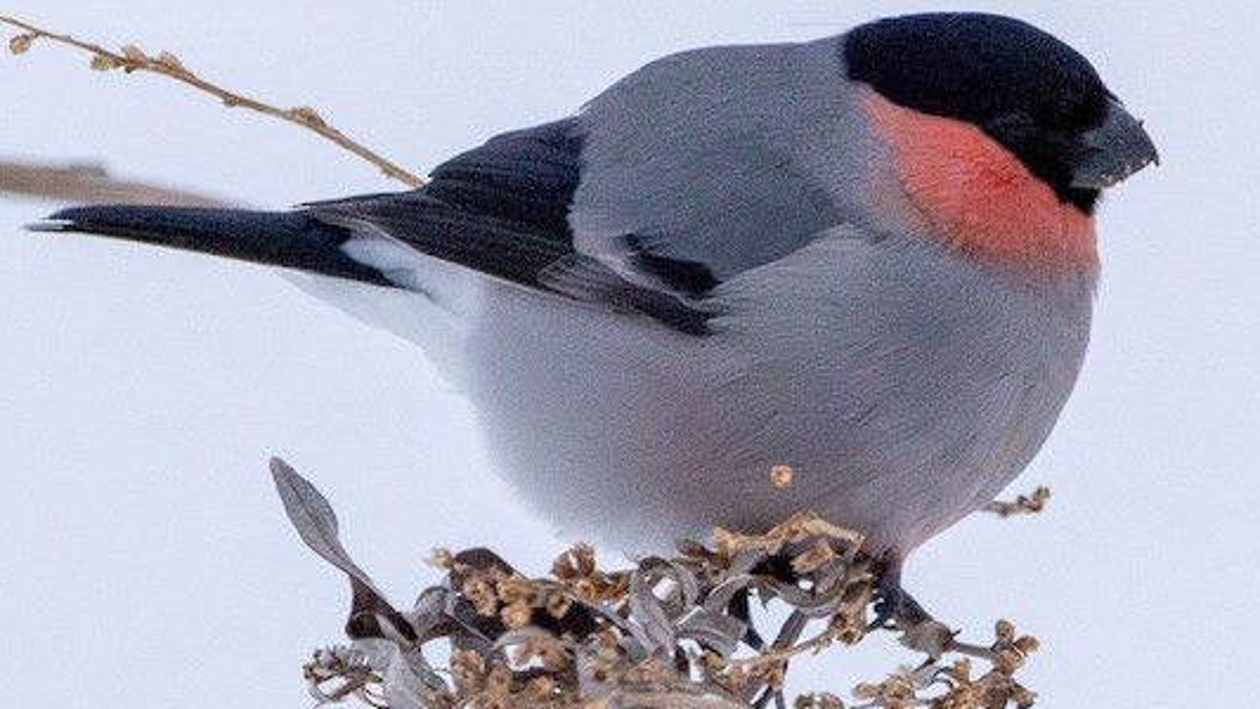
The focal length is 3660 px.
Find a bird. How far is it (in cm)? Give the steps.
Location: (748, 277)
Edge pixels: (34, 225), (1088, 251)
Size in the image = √((1088 − 34)² + (251 − 225)²) = 1054 px
Real size ≈ 13.8 cm
Depth = focal length × real size ÷ size in the image = 3660 × 13.8 ÷ 1054 = 47.9 cm
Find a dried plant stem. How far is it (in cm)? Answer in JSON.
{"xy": [192, 81], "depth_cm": 43.5}
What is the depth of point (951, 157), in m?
0.481
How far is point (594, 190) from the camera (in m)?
0.486
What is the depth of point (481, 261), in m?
0.476
